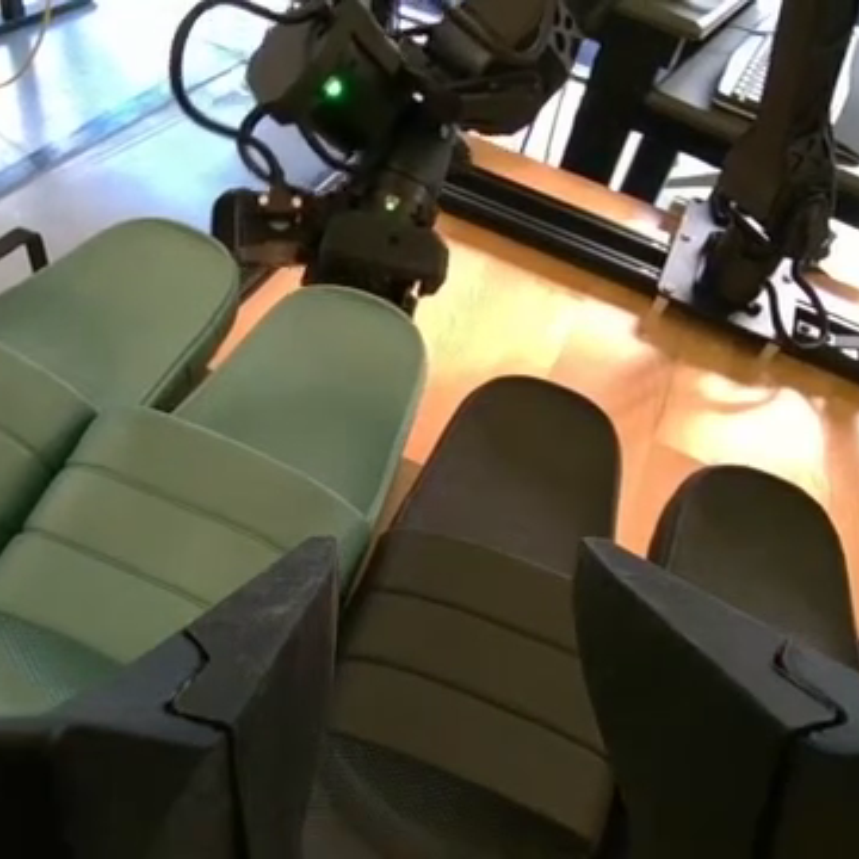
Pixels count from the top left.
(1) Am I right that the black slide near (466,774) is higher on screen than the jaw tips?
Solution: No.
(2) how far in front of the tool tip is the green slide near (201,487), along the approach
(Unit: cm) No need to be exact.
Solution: 10cm from the fingertips.
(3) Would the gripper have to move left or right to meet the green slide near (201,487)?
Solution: Left, that's it.
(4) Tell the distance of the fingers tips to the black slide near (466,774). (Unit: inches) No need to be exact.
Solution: Distance is 4in.
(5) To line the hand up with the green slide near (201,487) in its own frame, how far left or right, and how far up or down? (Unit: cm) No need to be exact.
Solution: It's 6cm left and 3cm down in the gripper's frame.
